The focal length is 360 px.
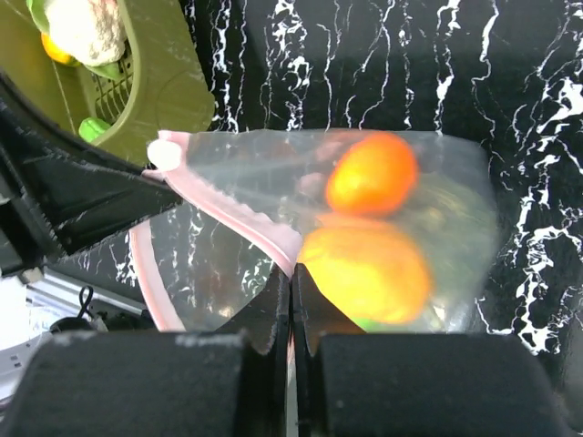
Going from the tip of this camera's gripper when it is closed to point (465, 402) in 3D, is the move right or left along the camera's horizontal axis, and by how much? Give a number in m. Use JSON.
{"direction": "right", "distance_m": 0.016}

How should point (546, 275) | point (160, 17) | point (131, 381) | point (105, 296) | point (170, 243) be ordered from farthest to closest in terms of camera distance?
point (105, 296) > point (170, 243) > point (160, 17) > point (546, 275) > point (131, 381)

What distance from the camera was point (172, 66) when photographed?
0.445 meters

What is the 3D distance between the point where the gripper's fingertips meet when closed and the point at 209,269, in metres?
0.442

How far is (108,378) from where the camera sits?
3.1cm

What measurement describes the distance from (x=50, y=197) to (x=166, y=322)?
0.099 m

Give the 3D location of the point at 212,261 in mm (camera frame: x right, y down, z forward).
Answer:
(-130, 62, 564)

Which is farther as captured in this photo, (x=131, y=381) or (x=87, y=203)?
(x=87, y=203)

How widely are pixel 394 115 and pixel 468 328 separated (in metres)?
0.270

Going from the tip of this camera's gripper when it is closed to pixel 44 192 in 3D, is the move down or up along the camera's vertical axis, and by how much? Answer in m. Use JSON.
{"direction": "up", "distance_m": 0.036}

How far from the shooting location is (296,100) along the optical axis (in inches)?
19.16

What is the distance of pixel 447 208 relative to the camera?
40.4 cm

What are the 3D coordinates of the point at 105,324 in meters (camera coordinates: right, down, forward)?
(-0.326, 0.175, 0.607)

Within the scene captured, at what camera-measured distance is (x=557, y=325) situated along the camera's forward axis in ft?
1.254

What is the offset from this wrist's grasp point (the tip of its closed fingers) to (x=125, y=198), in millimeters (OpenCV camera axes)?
(-105, -34, 73)

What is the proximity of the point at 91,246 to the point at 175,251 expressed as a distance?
386 millimetres

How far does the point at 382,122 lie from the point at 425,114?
5.2 centimetres

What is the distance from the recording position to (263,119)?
509mm

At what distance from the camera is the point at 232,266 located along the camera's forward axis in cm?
54.9

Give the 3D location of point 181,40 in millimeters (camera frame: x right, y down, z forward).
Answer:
(-156, -251, 488)

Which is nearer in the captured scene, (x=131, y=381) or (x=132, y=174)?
(x=131, y=381)

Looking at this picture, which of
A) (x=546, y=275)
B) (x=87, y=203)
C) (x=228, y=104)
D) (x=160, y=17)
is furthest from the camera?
(x=228, y=104)

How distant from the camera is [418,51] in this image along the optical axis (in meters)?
0.420

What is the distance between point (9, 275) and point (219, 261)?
1.241 feet

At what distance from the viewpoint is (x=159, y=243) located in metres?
0.607

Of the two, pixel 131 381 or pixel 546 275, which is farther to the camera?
pixel 546 275

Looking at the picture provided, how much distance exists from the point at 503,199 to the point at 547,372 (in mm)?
197
